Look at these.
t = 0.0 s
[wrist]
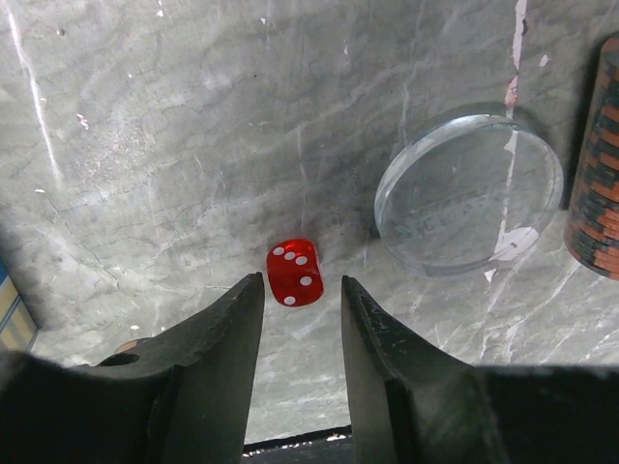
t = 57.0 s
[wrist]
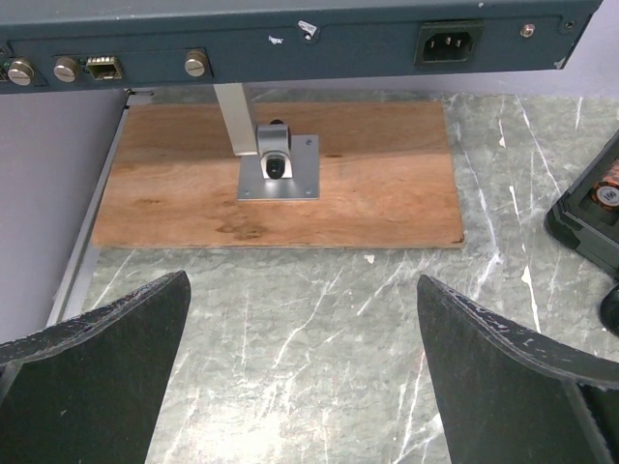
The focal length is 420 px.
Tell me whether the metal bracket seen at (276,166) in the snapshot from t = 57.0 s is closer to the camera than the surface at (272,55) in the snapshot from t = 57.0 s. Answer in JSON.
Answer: {"estimate": false}
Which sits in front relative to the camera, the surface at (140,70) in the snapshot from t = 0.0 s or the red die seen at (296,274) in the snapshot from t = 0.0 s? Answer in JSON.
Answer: {"estimate": "surface at (140,70) in the snapshot from t = 0.0 s"}
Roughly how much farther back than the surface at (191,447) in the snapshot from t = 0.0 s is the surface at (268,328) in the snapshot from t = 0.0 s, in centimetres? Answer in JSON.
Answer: {"estimate_cm": 11.6}
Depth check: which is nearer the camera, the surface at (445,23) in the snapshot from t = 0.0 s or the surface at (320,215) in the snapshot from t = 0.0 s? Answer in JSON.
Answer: {"estimate": "surface at (445,23) in the snapshot from t = 0.0 s"}
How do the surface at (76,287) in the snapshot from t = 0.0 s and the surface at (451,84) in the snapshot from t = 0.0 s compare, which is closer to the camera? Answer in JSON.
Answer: {"estimate": "surface at (451,84) in the snapshot from t = 0.0 s"}
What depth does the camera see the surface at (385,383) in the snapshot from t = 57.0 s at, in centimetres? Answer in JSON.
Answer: {"estimate_cm": 41.9}
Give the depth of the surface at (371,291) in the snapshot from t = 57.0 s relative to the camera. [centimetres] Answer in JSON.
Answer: {"estimate_cm": 46.5}
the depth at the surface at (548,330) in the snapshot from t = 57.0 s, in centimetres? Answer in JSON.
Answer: {"estimate_cm": 43.6}
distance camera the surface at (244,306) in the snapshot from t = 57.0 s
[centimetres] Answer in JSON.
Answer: {"estimate_cm": 46.4}
